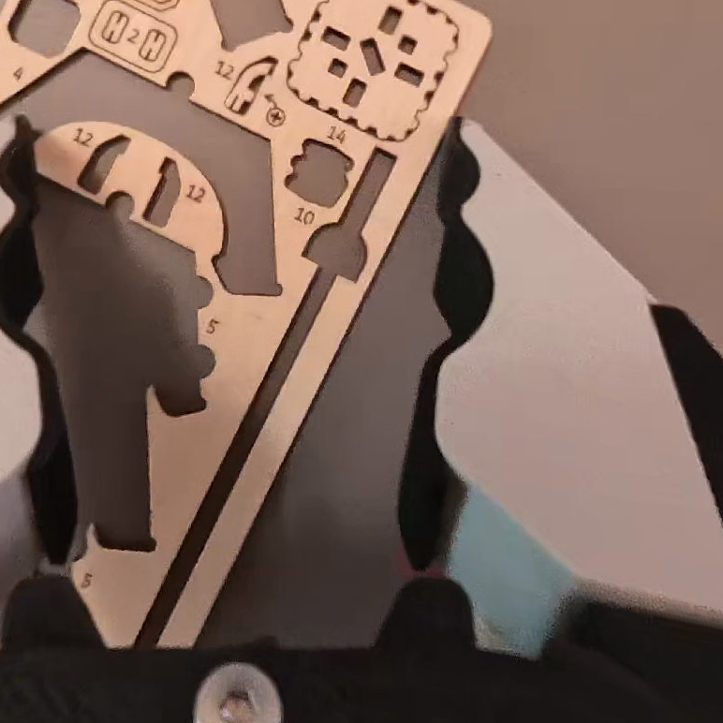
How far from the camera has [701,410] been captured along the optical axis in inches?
3.35

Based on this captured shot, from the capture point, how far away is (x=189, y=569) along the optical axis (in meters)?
0.161

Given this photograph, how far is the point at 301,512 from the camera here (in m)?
0.162

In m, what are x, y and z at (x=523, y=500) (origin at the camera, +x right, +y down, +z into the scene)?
(0.014, 0.011, 0.075)

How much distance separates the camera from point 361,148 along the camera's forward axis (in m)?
0.150

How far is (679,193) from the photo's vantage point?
16.2cm

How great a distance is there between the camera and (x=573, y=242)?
10.3cm

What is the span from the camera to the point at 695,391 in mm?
87

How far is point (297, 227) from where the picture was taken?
151mm

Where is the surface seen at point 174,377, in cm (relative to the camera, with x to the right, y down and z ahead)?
(-3.8, 0.3, 15.3)

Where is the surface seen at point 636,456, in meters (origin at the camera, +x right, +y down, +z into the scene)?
(0.025, 0.008, 0.080)

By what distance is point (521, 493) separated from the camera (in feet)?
0.247
